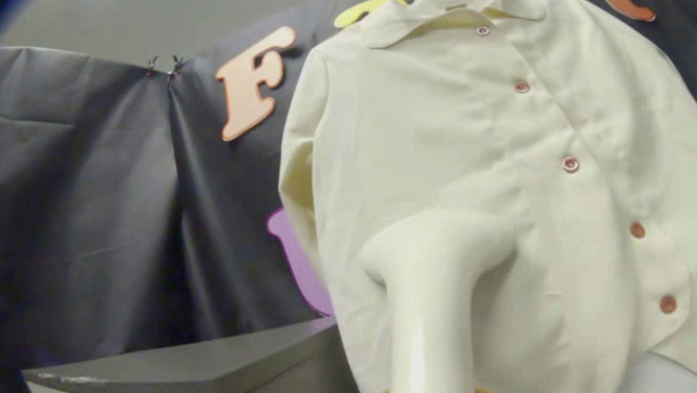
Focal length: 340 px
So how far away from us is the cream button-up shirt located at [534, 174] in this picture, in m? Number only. 0.244
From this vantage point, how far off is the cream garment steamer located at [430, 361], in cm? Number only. 11.4
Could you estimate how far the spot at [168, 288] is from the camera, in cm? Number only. 66.2
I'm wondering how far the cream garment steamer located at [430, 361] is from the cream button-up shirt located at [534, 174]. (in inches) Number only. 7.9
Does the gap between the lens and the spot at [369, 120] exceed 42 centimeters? No.
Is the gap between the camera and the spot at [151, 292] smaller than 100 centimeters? Yes.
